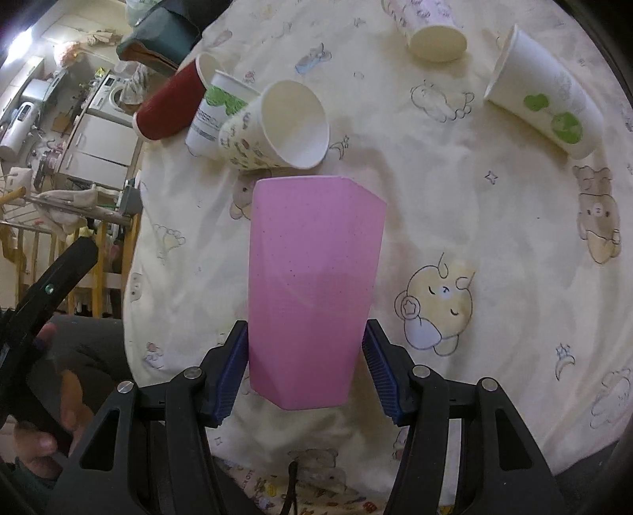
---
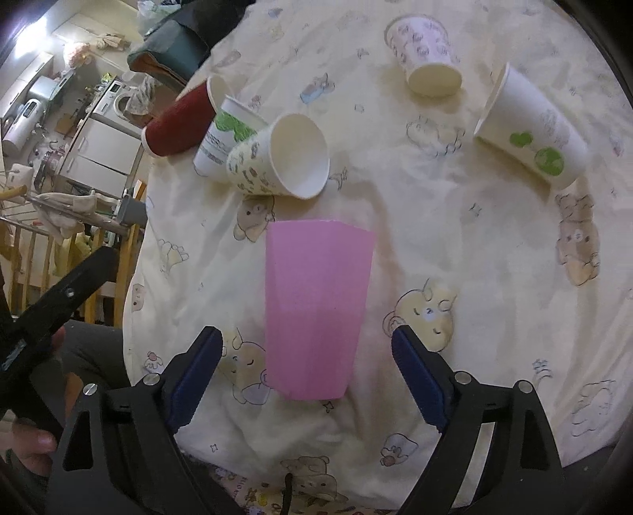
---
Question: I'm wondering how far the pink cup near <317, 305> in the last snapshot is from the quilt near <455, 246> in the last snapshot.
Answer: 103 mm

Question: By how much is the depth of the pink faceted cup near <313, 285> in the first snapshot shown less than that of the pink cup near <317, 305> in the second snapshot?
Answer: 29 mm

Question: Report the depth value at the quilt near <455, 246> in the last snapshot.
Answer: 142 mm

